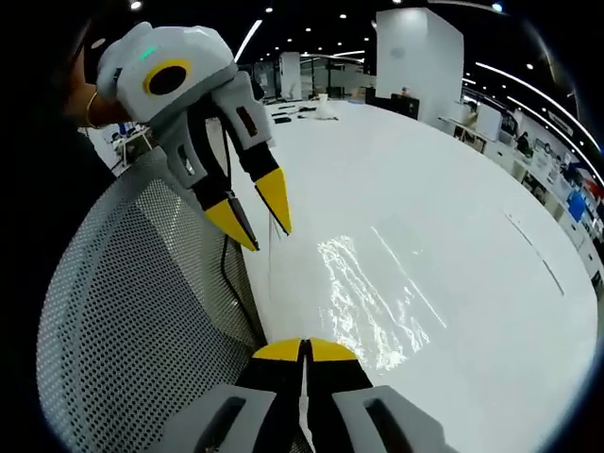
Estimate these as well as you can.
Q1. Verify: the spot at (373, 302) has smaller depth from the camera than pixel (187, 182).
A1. no

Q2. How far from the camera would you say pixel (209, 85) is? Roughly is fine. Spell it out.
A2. nine centimetres

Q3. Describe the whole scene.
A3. A large, glossy white table fills much of the view, with a grey mesh surface beside it on the left. A second white gripper with yellow tips is held up at the upper left, and the camera's own gripper shows at the bottom. Behind them is an office with desks, strip lights and a dark ceiling.

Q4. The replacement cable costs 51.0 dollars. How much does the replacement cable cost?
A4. 51.0 dollars

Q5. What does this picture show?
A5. It shows a wide-angle view of two yellow-tipped grippers by a shiny white table in an office.

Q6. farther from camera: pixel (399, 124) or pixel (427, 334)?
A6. pixel (399, 124)

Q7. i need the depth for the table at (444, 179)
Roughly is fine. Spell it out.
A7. thirty-nine centimetres

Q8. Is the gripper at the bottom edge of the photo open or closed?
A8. It looks closed, with its two fingertips together.

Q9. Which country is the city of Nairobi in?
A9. Kenya

